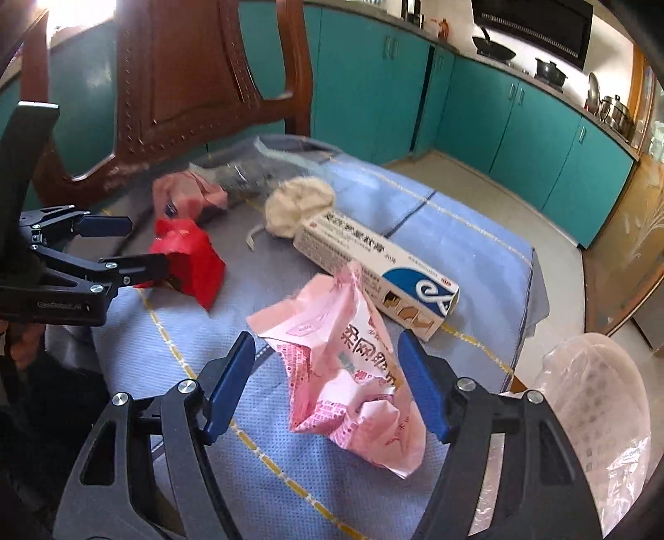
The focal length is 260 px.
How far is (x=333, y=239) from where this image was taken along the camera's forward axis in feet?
0.631

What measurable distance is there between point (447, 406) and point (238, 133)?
0.362 meters

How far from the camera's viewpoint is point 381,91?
2.720 feet

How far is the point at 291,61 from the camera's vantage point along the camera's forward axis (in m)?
0.291

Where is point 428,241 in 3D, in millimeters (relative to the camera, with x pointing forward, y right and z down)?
(245, 102, -28)

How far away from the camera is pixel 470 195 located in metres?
1.184

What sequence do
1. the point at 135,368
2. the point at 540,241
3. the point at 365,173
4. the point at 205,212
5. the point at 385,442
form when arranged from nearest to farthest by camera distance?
the point at 385,442, the point at 135,368, the point at 205,212, the point at 365,173, the point at 540,241

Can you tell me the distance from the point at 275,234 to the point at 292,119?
0.246 metres

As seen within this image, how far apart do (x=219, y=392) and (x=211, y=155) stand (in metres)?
0.308

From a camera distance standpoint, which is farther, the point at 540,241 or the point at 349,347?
the point at 540,241

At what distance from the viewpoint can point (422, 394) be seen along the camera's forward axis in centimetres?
8.0

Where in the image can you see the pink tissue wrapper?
(353, 374)

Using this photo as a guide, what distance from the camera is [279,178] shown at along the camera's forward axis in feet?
0.716

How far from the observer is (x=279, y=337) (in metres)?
0.123

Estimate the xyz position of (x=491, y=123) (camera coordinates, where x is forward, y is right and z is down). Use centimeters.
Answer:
(109.8, 96.2, -86.1)

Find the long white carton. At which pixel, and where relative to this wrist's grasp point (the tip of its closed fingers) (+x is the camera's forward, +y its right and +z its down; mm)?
(374, 258), offset (58, 33, -45)

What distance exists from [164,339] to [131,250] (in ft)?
0.426

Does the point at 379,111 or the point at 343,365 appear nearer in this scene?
the point at 343,365

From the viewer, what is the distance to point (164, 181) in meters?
0.212
